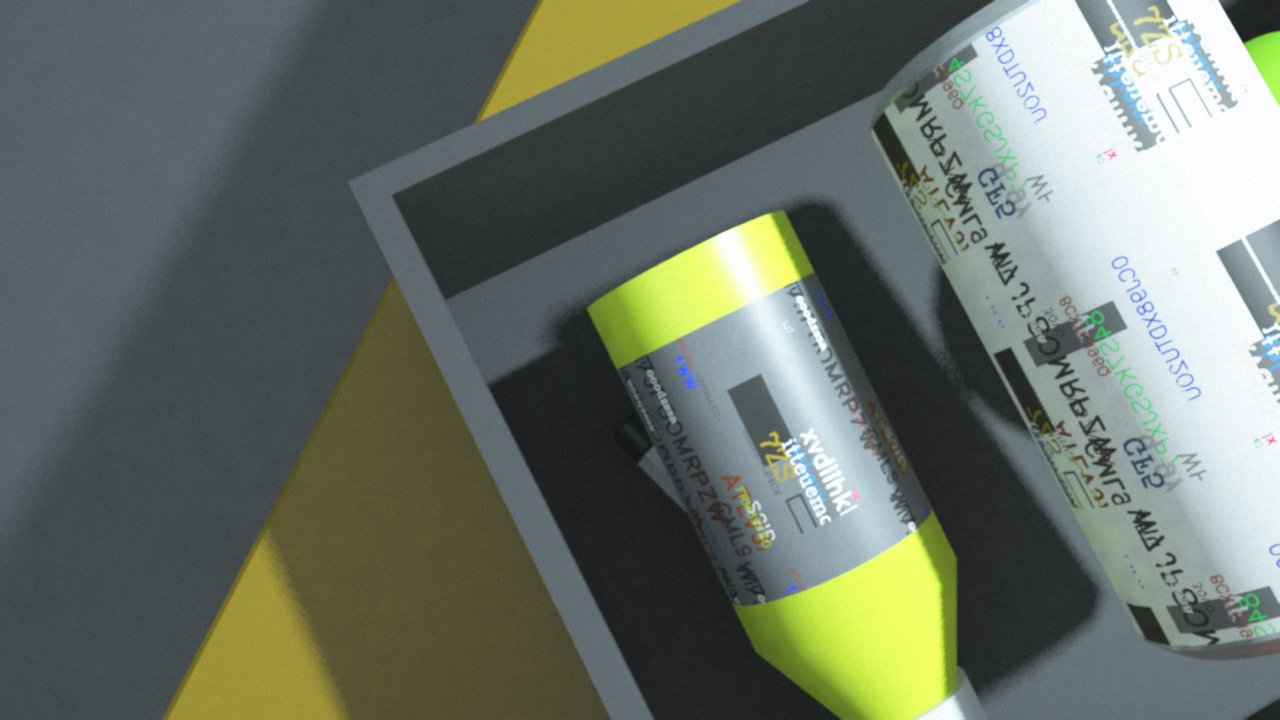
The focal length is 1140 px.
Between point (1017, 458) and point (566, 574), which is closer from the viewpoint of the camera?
point (566, 574)

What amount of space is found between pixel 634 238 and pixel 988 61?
0.419 ft

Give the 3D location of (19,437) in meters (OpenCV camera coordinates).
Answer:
(-0.543, 0.068, 0.998)

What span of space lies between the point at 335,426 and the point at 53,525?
2.667 ft

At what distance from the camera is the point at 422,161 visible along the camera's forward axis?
23.5 cm

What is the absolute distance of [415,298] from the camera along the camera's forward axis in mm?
228

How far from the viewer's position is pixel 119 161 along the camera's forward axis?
3.489 feet

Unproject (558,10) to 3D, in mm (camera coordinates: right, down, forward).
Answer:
(-23, -101, 328)

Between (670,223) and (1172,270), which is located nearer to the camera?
(1172,270)

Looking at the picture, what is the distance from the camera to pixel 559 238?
0.993ft

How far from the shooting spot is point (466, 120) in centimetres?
107.8

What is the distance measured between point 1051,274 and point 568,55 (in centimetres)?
17.1

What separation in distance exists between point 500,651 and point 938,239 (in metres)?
0.147

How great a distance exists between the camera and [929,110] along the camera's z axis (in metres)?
0.208

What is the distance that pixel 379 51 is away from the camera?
3.593 ft

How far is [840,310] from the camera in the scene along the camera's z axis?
30.4 cm

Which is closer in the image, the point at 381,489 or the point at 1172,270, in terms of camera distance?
the point at 1172,270
